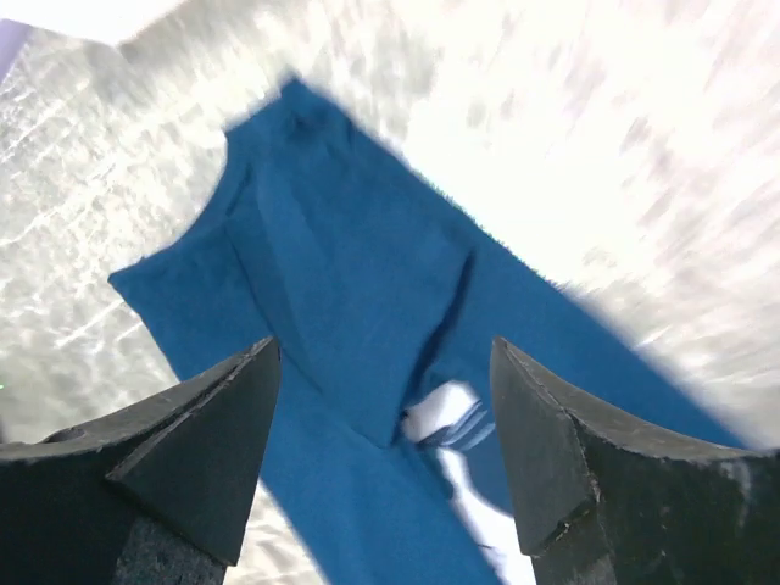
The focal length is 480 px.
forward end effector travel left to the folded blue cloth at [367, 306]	10.4 cm
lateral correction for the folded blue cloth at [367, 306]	left
